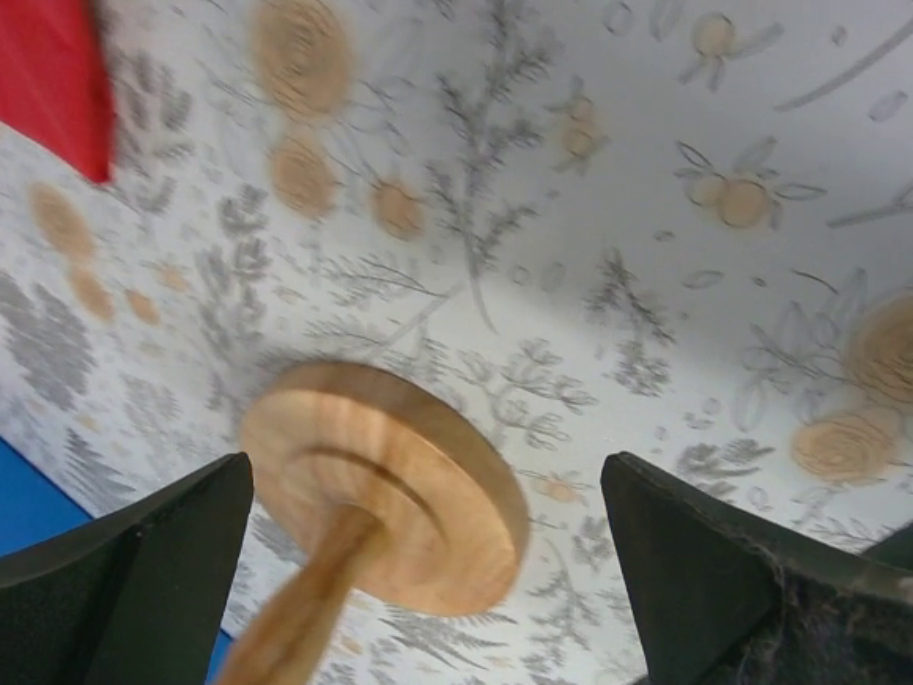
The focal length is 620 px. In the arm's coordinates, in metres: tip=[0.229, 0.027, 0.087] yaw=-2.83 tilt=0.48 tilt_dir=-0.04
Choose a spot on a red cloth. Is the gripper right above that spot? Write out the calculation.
Red cloth: at (21, 59)
Where the gripper would land: (540, 292)
Error right in the image ≈ -0.206 m
Error up in the image ≈ 0.056 m
Image right, in the arm's axes = (cos(yaw), sin(yaw)) = (cos(-2.83), sin(-2.83)) = (-0.952, -0.307)
Image up, in the arm's axes = (-sin(yaw), cos(yaw)) = (0.307, -0.952)
Move = error right × image right + error up × image up = -0.206 × (-0.952, -0.307) + 0.056 × (0.307, -0.952) = (0.213, 0.010) m
Goal = tip + move = (0.229, 0.027) + (0.213, 0.010) = (0.442, 0.037) m
Distance to move = √(0.213² + 0.010²) = 0.213 m
Lined up (within 0.02 m)? 0.213 ≥ 0.02, so no
